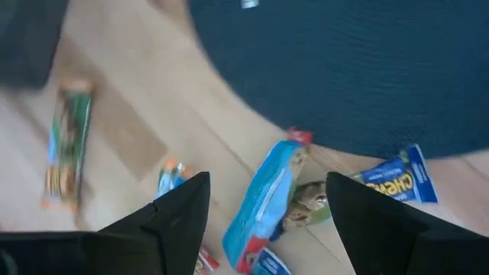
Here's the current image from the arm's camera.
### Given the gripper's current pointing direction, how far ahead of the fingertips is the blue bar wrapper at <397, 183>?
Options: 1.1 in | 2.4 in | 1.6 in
2.4 in

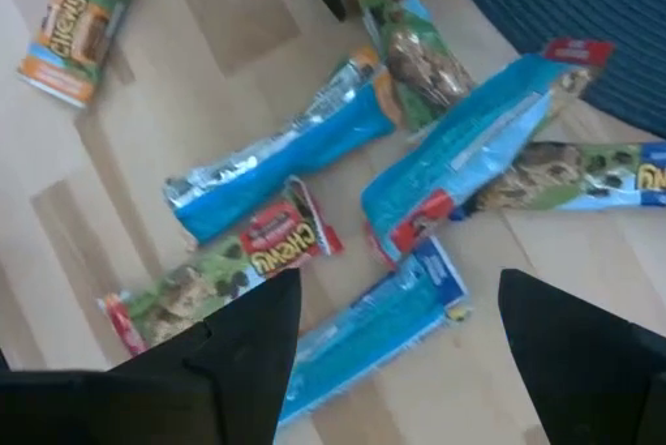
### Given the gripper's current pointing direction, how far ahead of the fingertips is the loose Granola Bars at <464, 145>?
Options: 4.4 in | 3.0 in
3.0 in

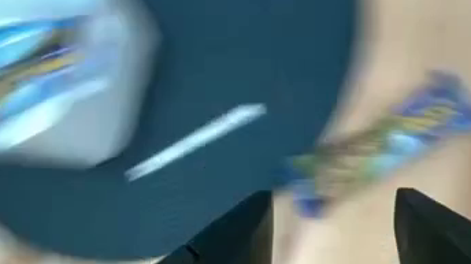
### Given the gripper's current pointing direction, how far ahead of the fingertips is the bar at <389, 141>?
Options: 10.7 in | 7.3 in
7.3 in

